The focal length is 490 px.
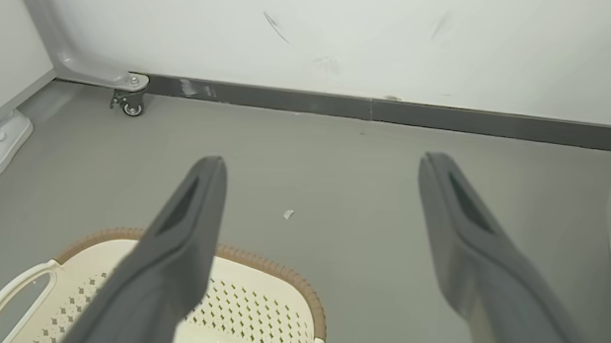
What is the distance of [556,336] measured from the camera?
66mm

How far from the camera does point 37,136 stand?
2.900ft

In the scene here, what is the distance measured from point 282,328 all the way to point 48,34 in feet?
2.270

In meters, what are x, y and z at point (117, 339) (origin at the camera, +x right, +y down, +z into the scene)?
(-0.026, 0.023, 0.067)

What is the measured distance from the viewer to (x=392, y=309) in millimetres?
567

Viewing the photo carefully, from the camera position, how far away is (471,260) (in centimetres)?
8.1

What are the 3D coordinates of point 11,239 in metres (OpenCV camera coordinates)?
(-0.432, 0.100, 0.707)

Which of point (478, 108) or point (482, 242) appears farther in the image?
point (478, 108)

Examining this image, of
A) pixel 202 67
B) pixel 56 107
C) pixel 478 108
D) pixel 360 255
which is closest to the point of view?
pixel 360 255

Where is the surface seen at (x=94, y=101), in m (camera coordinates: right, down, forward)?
(-0.416, -0.139, 0.947)

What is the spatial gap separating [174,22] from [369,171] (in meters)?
0.407

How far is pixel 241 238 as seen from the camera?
26.13 inches

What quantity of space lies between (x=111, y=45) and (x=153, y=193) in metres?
0.329

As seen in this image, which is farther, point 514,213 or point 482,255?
point 514,213

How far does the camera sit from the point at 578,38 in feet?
1.995

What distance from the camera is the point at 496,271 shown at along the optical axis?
77 mm

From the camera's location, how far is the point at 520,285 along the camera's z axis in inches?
2.92

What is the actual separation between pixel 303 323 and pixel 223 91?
52.6 cm

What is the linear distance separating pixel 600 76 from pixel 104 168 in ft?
2.444

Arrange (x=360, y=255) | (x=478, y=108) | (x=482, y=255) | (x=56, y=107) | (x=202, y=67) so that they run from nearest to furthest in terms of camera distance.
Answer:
(x=482, y=255) → (x=360, y=255) → (x=478, y=108) → (x=202, y=67) → (x=56, y=107)

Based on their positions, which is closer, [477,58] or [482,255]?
[482,255]

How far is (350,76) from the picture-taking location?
2.495 feet

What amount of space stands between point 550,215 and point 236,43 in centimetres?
52.7
